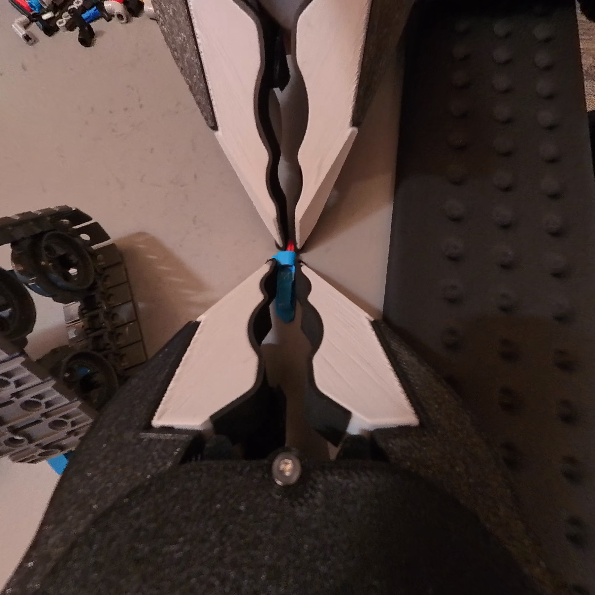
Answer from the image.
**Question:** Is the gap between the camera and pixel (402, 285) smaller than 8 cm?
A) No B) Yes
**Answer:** A)

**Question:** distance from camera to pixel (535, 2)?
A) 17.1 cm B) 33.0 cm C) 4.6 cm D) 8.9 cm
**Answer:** A)

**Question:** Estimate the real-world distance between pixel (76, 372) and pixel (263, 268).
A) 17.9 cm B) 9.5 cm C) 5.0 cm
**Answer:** B)

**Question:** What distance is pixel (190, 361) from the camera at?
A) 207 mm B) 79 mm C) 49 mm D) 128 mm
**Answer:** B)

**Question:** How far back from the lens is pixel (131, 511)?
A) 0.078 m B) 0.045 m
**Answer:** B)

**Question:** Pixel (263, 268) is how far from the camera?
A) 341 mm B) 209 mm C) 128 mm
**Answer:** C)

